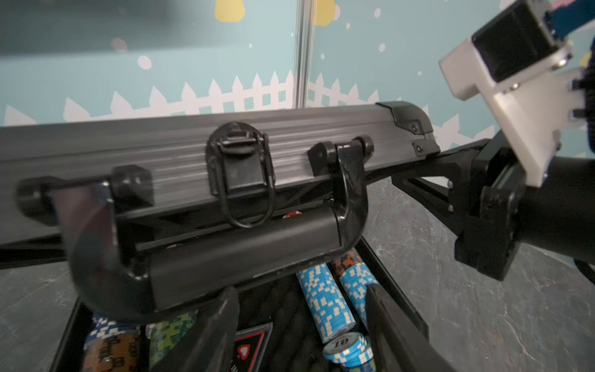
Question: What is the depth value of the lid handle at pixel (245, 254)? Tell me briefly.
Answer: That's 9.6 cm.

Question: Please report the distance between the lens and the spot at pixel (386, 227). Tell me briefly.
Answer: It's roughly 38.8 cm from the lens.

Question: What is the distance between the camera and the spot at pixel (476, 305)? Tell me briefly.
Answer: About 29.0 cm.

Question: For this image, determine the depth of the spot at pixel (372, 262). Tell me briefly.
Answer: Depth: 27.8 cm.

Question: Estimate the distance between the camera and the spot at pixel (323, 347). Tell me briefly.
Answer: That's 22.1 cm.

